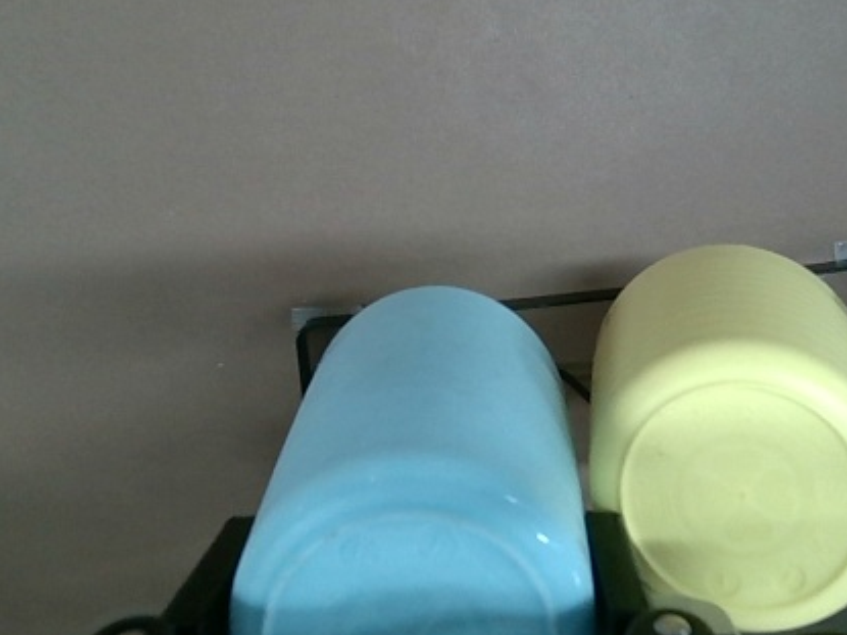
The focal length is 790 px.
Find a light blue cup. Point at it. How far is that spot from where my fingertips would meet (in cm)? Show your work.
Where the fingertips would meet: at (426, 549), depth ≈ 16.4 cm
Light blue cup: at (413, 582), depth ≈ 13.1 cm
Ahead = object depth - fingertip depth = 13.1 - 16.4 = -3.3 cm
Right of the fingertips ≈ 0.0 cm
Down from the fingertips ≈ -0.7 cm
Straight-line distance = √(ahead² + right² + down²) = √((-3.3)² + 0.0² + (-0.7)²) = 3.4 cm
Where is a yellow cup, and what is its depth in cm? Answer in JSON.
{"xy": [743, 444], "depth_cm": 14.7}
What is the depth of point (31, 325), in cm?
29.1
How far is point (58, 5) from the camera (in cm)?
27.7
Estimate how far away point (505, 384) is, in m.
0.175
